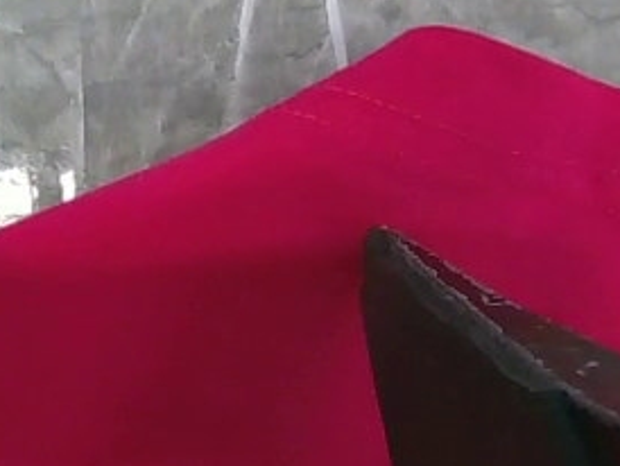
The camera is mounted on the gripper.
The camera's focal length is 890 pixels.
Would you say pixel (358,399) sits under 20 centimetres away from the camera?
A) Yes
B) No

A) Yes

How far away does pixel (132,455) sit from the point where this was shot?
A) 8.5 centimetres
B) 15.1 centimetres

B) 15.1 centimetres

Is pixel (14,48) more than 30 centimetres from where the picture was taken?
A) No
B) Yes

A) No

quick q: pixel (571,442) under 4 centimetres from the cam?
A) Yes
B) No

B) No

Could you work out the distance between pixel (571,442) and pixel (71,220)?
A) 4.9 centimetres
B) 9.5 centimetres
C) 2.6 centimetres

B) 9.5 centimetres

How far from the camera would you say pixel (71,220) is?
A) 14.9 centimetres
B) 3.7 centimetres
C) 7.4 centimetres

A) 14.9 centimetres

